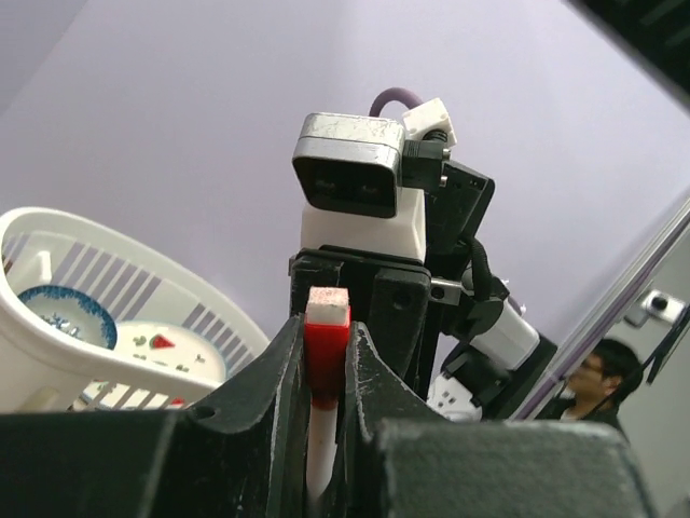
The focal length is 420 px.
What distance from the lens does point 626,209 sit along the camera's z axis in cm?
71.8

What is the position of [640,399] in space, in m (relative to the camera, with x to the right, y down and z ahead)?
(1.518, 0.720, 2.182)

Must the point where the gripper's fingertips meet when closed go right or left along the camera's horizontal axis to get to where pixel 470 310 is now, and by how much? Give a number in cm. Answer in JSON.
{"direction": "right", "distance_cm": 9.1}

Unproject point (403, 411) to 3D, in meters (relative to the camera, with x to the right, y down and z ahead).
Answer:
(0.009, 0.026, 0.075)

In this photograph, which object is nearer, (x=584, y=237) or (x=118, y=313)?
(x=118, y=313)

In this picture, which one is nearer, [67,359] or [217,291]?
[67,359]

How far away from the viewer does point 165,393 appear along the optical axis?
0.432m

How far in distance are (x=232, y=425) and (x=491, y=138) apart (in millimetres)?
736

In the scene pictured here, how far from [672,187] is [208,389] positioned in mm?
798

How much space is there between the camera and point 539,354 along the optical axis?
47.7 cm

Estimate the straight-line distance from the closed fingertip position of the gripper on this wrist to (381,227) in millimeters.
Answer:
61

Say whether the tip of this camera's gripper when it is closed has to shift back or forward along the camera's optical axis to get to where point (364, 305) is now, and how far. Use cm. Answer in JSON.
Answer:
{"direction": "forward", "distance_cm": 3.5}

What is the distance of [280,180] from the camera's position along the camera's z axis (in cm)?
72.9

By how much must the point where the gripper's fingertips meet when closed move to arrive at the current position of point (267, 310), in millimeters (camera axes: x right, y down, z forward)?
(-141, 60, 598)

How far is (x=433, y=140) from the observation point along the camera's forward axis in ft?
0.576

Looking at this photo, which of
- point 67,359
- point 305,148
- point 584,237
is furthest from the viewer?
point 584,237

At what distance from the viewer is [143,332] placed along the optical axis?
64.3cm

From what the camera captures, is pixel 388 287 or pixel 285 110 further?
pixel 285 110

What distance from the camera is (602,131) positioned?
27.86 inches

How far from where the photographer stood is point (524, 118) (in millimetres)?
709

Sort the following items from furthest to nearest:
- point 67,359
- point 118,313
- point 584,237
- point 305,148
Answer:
point 584,237 > point 118,313 > point 67,359 > point 305,148

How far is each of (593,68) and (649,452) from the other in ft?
7.636

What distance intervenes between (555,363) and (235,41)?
0.784m

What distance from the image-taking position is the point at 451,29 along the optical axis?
0.703 meters

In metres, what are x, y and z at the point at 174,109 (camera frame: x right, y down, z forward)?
(-0.309, -0.266, 0.725)

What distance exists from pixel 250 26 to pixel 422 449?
817 millimetres
